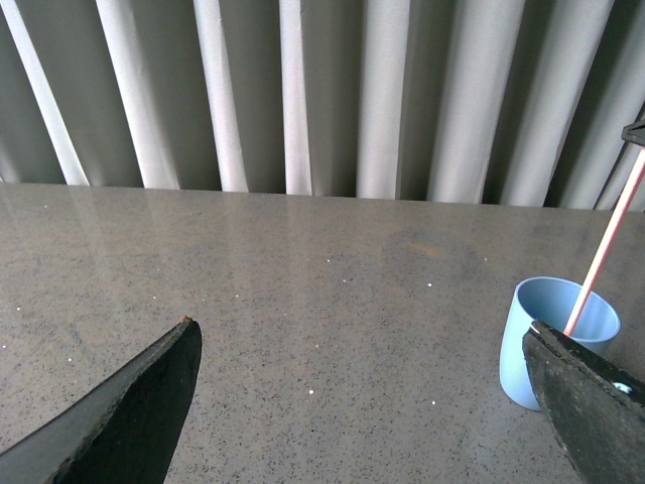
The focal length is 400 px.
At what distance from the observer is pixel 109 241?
1.995ft

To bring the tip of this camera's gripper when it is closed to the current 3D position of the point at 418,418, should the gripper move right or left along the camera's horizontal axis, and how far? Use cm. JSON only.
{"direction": "right", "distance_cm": 7.7}

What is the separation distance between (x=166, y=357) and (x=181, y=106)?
0.688 metres

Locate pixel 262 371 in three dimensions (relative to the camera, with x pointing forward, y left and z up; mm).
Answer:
(396, 59, -122)

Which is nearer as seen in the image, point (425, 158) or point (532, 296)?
point (532, 296)

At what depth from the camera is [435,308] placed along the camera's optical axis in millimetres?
480

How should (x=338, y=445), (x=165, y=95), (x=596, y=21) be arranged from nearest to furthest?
1. (x=338, y=445)
2. (x=596, y=21)
3. (x=165, y=95)

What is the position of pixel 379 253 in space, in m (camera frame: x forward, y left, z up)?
(0.583, -0.083, -0.009)

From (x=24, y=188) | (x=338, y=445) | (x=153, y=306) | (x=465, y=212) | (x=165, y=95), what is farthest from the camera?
(x=24, y=188)

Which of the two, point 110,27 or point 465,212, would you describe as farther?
point 465,212

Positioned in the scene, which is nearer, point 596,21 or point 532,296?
point 532,296

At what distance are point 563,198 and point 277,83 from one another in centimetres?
55.6

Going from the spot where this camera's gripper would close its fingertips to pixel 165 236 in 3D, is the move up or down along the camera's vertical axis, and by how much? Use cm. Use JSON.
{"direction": "up", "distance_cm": 3.9}

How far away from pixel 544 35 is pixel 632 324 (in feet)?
1.386

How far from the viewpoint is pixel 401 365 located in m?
0.405

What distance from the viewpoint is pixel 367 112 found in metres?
0.649

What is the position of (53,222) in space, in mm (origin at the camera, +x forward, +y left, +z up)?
(658, 442, 42)

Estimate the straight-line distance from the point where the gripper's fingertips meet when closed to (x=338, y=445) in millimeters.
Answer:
271

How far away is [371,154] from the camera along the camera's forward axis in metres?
0.689

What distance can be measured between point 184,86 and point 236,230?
26.2cm

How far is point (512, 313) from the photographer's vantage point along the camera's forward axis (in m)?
0.345

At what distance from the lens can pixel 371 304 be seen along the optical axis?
486 millimetres

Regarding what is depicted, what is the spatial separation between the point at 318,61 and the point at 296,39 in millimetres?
44

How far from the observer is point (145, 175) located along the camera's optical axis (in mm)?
751

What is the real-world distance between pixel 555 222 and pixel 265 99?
530mm

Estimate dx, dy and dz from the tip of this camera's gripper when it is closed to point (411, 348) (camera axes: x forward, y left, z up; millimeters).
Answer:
(324, -86, -85)

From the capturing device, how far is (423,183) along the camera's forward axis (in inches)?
29.57
